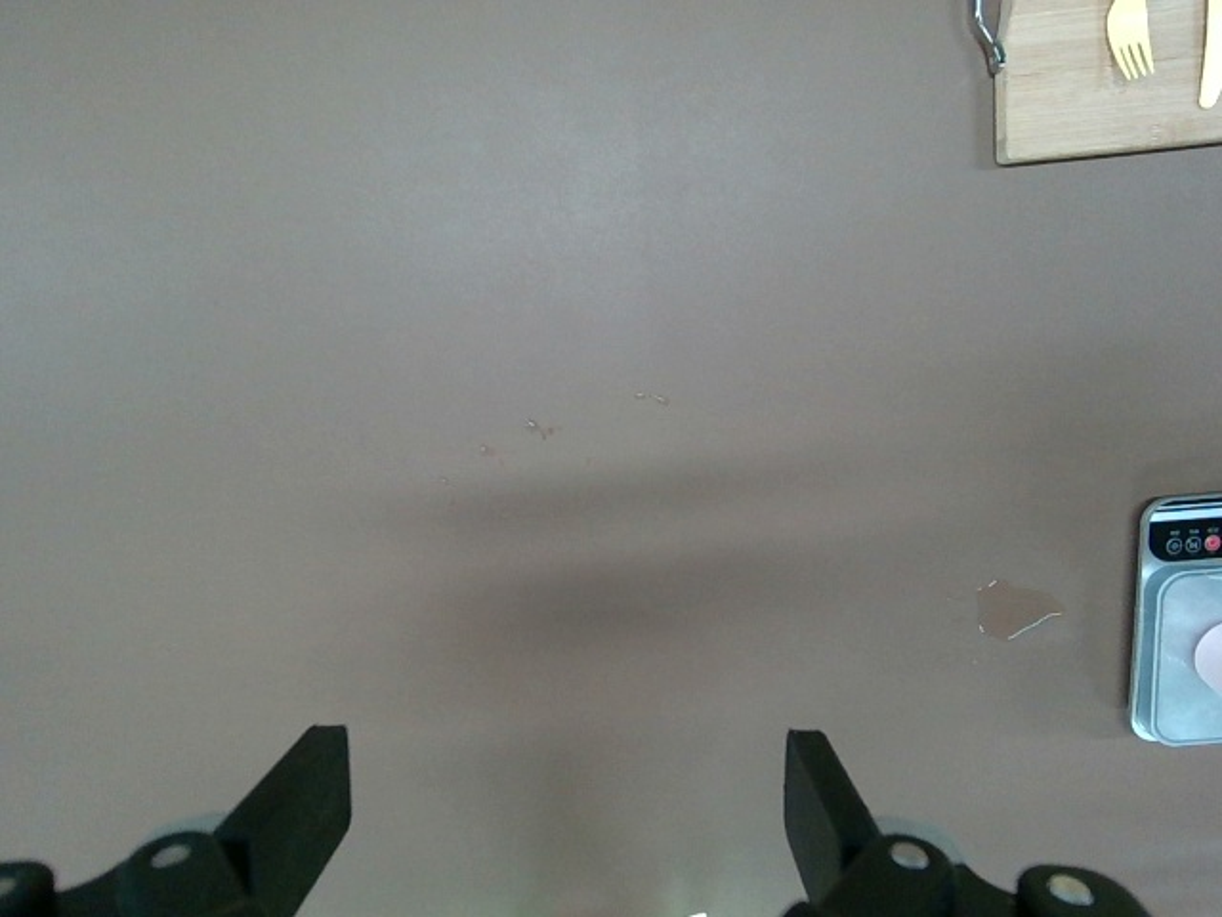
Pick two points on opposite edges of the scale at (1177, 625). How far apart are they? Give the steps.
Actual span: about 19.5 cm
Edge pixels: (1176, 497), (1176, 744)
Span in the image = 744 - 497 = 247 px
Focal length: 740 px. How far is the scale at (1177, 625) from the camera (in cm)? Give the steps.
Depth = focal length * actual span / span in the image = 740 * 19.5 / 247 = 58.4 cm
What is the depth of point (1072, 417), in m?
0.557
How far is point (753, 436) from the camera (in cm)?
56.0
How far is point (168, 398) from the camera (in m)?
0.554
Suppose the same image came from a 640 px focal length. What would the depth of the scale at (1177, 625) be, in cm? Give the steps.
Depth = focal length * actual span / span in the image = 640 * 19.5 / 247 = 50.5 cm
